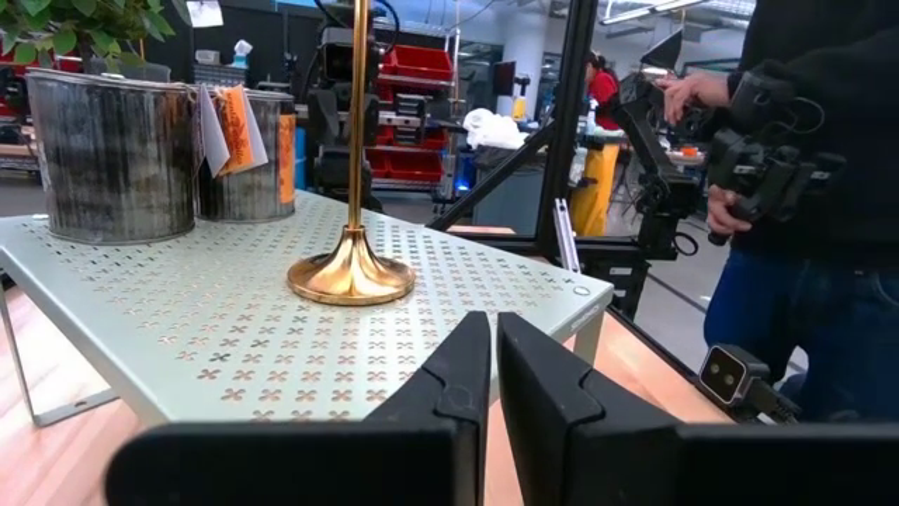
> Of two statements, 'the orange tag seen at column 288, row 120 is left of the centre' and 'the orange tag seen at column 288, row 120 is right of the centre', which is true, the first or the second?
the first
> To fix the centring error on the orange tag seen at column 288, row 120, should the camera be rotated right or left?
left
